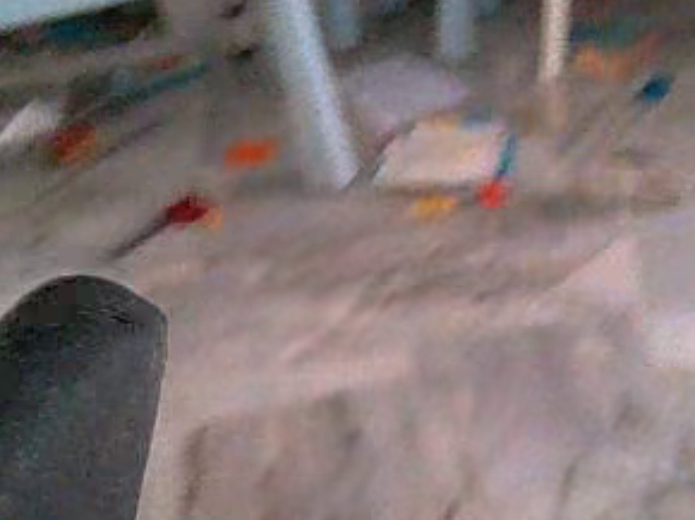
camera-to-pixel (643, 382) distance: 123 cm.
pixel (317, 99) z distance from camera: 163 cm.
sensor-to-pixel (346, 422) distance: 127 cm.
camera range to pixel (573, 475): 113 cm.
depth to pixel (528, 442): 118 cm.
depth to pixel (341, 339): 140 cm.
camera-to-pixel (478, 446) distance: 119 cm.
